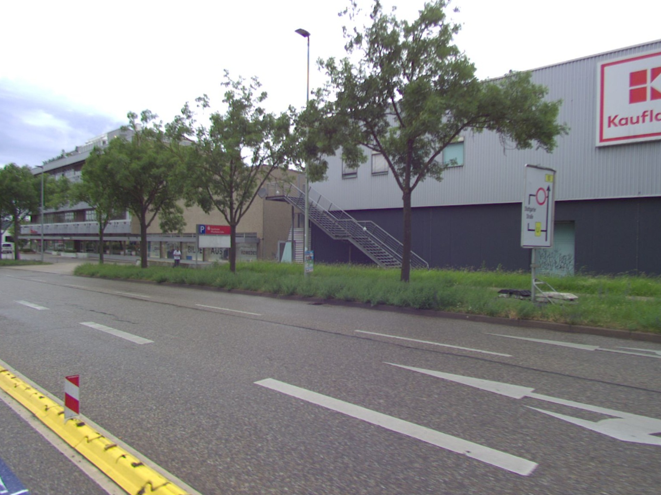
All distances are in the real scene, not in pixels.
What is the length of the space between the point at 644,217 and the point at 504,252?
6509 mm

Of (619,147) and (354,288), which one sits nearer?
(354,288)

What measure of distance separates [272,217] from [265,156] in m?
21.3

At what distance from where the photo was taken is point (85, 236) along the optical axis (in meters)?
65.9

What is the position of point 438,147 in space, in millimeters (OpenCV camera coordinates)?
(3433, -3091, 13683)

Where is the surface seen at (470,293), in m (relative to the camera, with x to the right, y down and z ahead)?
(3.49, 1.12, 10.80)

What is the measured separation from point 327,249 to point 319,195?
4.00 meters

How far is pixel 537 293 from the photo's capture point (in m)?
11.5

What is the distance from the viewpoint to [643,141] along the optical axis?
19889mm

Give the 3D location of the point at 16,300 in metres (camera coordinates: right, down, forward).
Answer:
(-9.30, 1.53, 12.59)

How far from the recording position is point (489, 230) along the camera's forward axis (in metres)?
24.6

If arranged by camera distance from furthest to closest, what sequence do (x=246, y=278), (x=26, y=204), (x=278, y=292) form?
(x=26, y=204) → (x=246, y=278) → (x=278, y=292)

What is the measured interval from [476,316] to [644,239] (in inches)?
596

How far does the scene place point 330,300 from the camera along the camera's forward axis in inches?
518

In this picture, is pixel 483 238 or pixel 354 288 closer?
pixel 354 288

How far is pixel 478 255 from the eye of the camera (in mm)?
25077

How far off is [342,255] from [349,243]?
287 centimetres

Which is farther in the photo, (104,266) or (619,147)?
(104,266)

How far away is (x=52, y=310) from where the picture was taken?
10547 mm

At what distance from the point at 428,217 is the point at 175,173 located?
15377mm

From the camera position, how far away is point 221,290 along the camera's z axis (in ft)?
56.0

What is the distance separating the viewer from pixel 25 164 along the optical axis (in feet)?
155

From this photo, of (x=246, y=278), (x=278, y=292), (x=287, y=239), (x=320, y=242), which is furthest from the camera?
(x=287, y=239)
